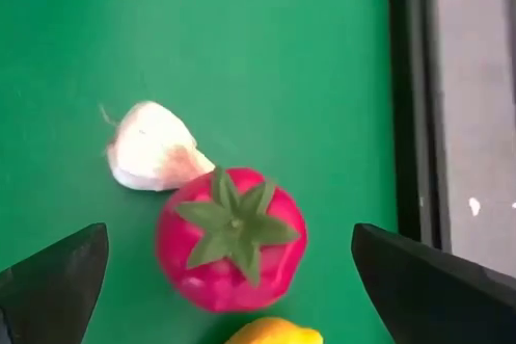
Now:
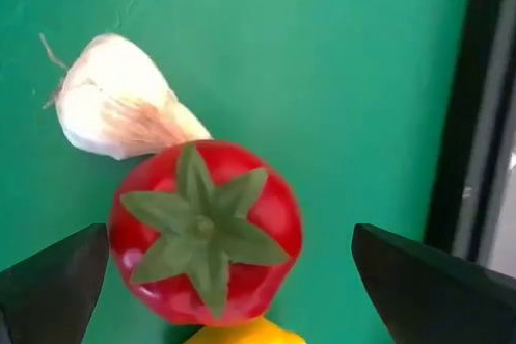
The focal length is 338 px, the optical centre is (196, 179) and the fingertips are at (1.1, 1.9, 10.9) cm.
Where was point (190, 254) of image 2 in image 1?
[227, 244]
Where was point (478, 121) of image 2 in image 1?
[416, 151]
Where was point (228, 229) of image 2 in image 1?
[253, 224]
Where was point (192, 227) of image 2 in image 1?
[227, 225]
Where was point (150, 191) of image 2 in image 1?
[193, 202]
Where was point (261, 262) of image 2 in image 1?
[280, 241]
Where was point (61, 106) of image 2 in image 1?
[117, 151]
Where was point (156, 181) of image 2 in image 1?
[195, 195]
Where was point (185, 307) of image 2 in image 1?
[227, 287]
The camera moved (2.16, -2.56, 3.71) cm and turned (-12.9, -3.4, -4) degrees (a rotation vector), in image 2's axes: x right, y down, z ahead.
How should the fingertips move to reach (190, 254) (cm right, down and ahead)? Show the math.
In image 1: (227, 244)
Lens distortion: small
Corrected for the turn = (227, 244) rotated by (12.9, 3.4, 4) degrees = (245, 170)
Disparity in y = 170 − 254 = -84 px
Pixels from centre = 170 − 179 = -9 px
Depth = (focal length × move down − pixels from centre × move ahead) ÷ disparity = (338 × (-2.56) − (-9) × 3.71) ÷ (-84) = (-865.28 − (-33.39)) ÷ (-84) = -831.89 ÷ (-84) = 9.9 cm
Right of the camera = (x − centre x) × depth ÷ focal length = (190 − 196) × 9.9 ÷ 338 = -0.2 cm
Down from the camera = (y − centre y) × depth ÷ focal length = (254 − 179) × 9.9 ÷ 338 = 2.2 cm
From the fingertips = (right, down, depth) − fingertips = (-0.2, 2.2, 9.9) − (1.1, 1.9, 10.9) = (-1.3, 0.3, -1.0) cm
Is that point where the fingertips would close? yes
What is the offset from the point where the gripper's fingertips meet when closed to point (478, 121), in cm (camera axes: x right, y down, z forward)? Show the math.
In image 1: (416, 151)
Lens distortion: small
Corrected for the turn = (416, 151) rotated by (12.9, 3.4, 4) degrees = (460, 87)
Disparity in y = 87 − 121 = -34 px
Pixels from centre = 87 − 179 = -92 px
Depth = (focal length × move down − pixels from centre × move ahead) ÷ disparity = (338 × (-2.56) − (-92) × 3.71) ÷ (-34) = (-865.28 − (-341.32)) ÷ (-34) = -523.96 ÷ (-34) = 15.4 cm
Right of the camera ≈ 13.0 cm
Down from the camera ≈ -2.7 cm
From the fingertips = (right, down, depth) − fingertips = (13.0, -2.7, 15.4) − (1.1, 1.9, 10.9) = (11.9, -4.6, 4.5) cm
Is that point where the fingertips would close? no
